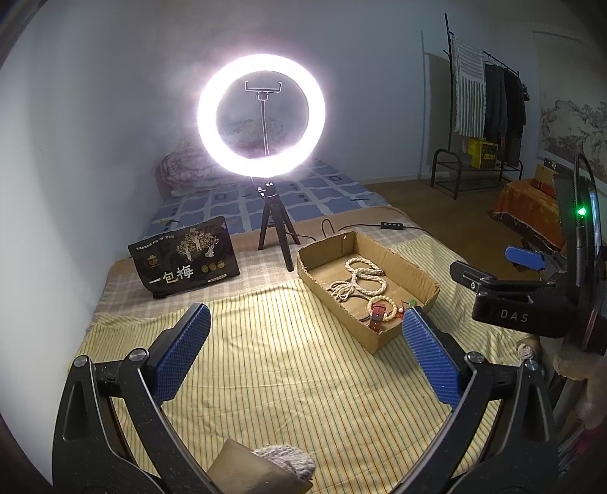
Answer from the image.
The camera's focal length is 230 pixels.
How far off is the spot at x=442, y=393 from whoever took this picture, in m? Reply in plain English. From the lens, the spot at x=442, y=393 is about 0.063 m away.
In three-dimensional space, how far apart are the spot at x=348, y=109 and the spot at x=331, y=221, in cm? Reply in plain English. A straight line from the spot at x=348, y=109 to the spot at x=331, y=221 would be 137.7 cm long.
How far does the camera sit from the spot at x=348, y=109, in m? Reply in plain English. The estimated depth of the spot at x=348, y=109 from the camera is 1.654 m.
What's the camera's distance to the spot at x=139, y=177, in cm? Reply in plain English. Along the camera's viewing axis, the spot at x=139, y=177 is 83.2 cm out.
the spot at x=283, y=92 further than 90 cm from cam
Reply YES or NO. NO
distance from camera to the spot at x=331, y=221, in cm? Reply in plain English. Looking through the camera, the spot at x=331, y=221 is about 73.6 cm away.
